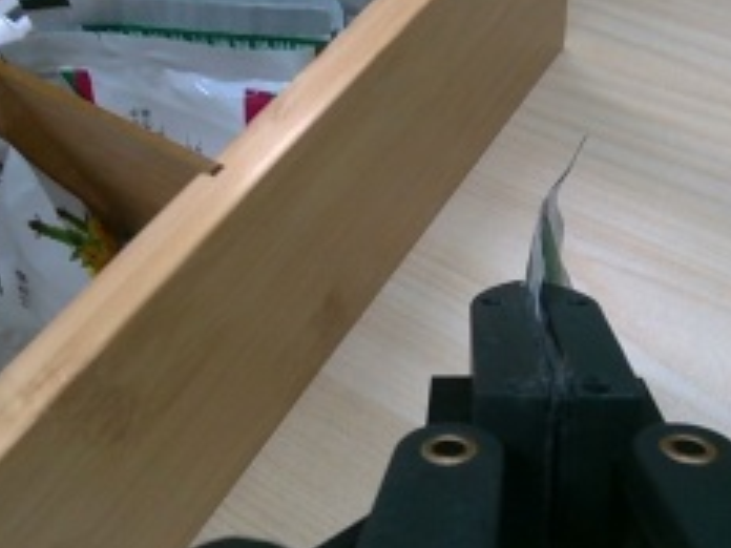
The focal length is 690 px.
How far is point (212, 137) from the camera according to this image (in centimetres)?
17.8

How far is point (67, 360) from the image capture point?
0.13 metres

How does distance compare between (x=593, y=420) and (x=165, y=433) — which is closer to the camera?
(x=593, y=420)

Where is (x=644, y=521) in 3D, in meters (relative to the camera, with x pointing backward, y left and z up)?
(-0.064, -0.028, -0.025)

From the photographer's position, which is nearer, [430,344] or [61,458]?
[61,458]

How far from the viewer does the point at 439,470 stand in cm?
6.7

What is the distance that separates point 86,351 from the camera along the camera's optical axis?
0.418 ft

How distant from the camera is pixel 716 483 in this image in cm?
6.0

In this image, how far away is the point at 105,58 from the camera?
0.18 m

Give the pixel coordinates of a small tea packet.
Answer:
[549, 240]

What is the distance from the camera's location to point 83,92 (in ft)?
0.61

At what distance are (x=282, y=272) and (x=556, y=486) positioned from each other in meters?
0.10

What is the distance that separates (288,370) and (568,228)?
9.7 centimetres

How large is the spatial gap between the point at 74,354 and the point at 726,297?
0.550 feet

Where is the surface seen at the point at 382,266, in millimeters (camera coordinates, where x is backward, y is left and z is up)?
(-206, -6, 2)

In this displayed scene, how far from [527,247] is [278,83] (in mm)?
92

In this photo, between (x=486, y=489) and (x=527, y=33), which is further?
(x=527, y=33)

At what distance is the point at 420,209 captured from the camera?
0.21 metres
